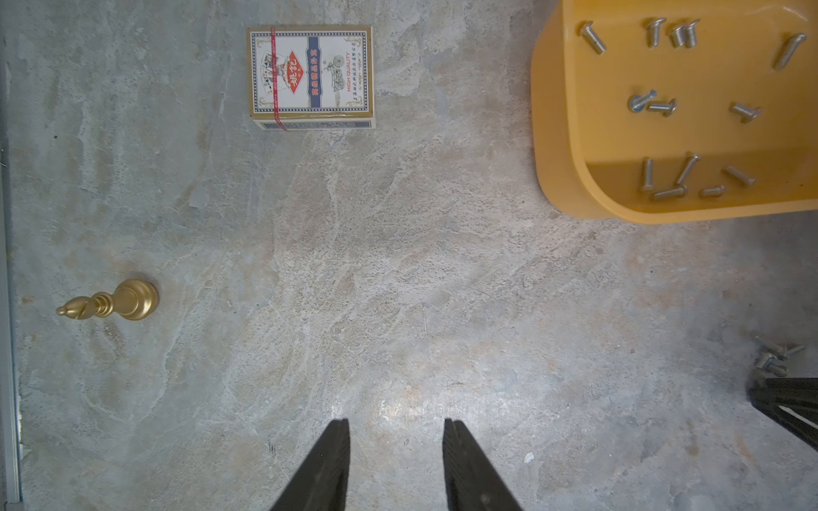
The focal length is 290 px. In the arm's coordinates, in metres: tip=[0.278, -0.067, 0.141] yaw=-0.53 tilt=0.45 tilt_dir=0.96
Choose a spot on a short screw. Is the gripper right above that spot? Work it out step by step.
Short screw: at (586, 30)
Spot straight below the gripper: (393, 333)
Offset right in the picture ≈ 0.143 m
Offset up in the picture ≈ 0.210 m
Picture right, in the arm's axes = (cos(yaw), sin(yaw)) = (cos(-0.53), sin(-0.53)) = (0.863, -0.506)
Picture up, in the arm's axes = (-sin(yaw), cos(yaw)) = (0.506, 0.863)
Move = offset right · picture right + offset up · picture up = 0.143 · (0.863, -0.506) + 0.210 · (0.506, 0.863) = (0.230, 0.109) m
New position = tip + move = (0.278, -0.067) + (0.230, 0.109) = (0.508, 0.042) m
Length of the move = √(0.230² + 0.109²) = 0.255 m
Lined up (within 0.02 m)? 0.255 ≥ 0.02, so no
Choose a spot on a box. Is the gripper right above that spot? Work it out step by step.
Box: at (311, 80)
Spot straight below the gripper: (393, 333)
Offset right in the picture ≈ -0.056 m
Offset up in the picture ≈ 0.171 m
Picture right, in the arm's axes = (cos(yaw), sin(yaw)) = (cos(-0.53), sin(-0.53)) = (0.863, -0.506)
Picture up, in the arm's axes = (-sin(yaw), cos(yaw)) = (0.506, 0.863)
Move = offset right · picture right + offset up · picture up = -0.056 · (0.863, -0.506) + 0.171 · (0.506, 0.863) = (0.038, 0.176) m
New position = tip + move = (0.278, -0.067) + (0.038, 0.176) = (0.316, 0.109) m
Length of the move = √(0.038² + 0.176²) = 0.180 m
Lined up (within 0.02 m)? 0.180 ≥ 0.02, so no
